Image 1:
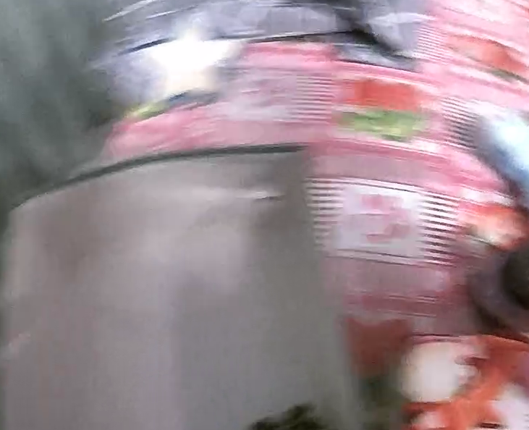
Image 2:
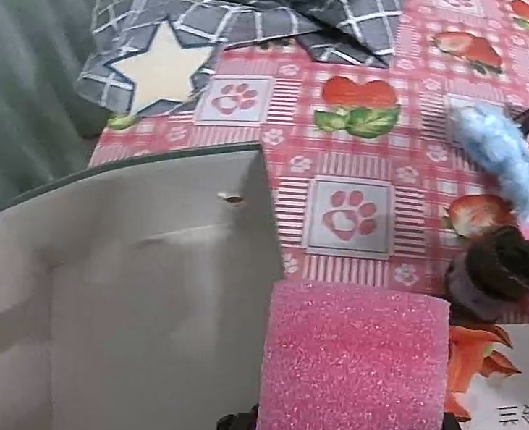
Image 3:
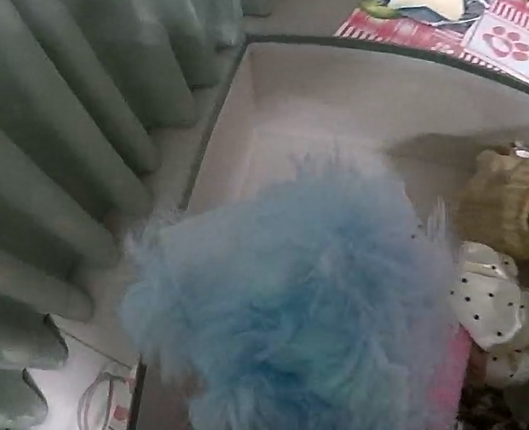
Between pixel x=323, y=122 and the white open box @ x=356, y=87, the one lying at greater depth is pixel x=323, y=122.
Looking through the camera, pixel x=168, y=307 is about 8.7 centimeters away.
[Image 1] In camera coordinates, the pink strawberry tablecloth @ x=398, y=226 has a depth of 35.4 centimeters.
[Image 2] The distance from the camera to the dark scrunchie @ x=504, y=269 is 25.4 centimeters.
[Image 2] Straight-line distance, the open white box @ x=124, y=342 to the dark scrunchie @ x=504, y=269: 27.8 centimeters.
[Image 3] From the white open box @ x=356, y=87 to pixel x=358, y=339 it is 19.6 centimeters.
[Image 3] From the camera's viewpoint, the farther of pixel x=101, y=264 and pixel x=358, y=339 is pixel x=101, y=264.
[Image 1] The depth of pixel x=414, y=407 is 22.3 centimeters.
